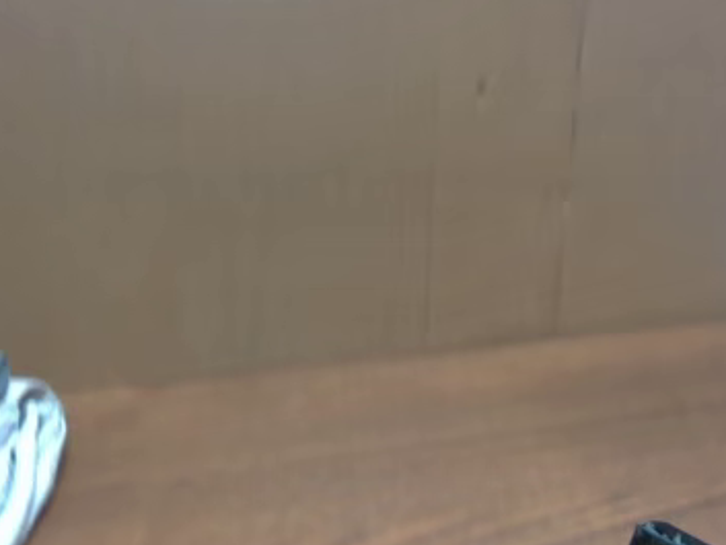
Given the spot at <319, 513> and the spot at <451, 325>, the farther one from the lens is the spot at <451, 325>.
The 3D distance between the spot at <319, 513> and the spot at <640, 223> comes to 47 centimetres.
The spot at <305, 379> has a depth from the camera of 62 centimetres.
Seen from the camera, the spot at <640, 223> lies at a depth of 71 centimetres.
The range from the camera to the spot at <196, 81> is 55 centimetres.
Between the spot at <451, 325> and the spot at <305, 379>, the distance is 16 centimetres.
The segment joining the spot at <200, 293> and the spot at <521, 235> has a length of 32 centimetres.
